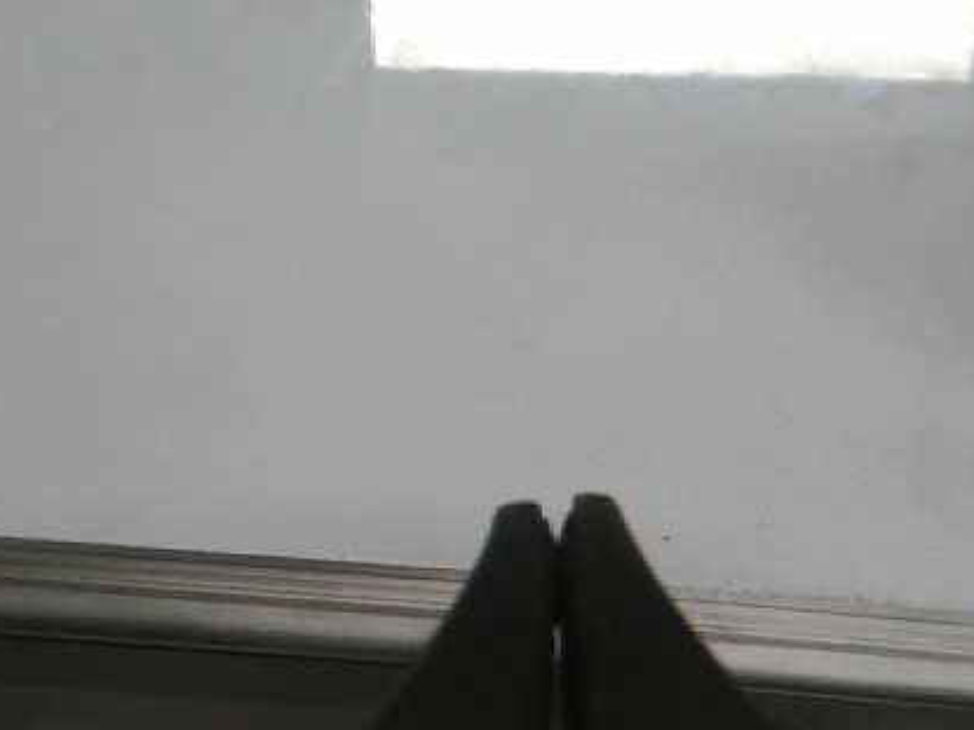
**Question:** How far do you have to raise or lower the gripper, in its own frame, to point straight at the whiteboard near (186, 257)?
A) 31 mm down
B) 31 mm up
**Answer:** A) 31 mm down

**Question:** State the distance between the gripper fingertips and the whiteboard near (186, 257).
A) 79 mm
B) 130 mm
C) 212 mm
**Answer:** C) 212 mm

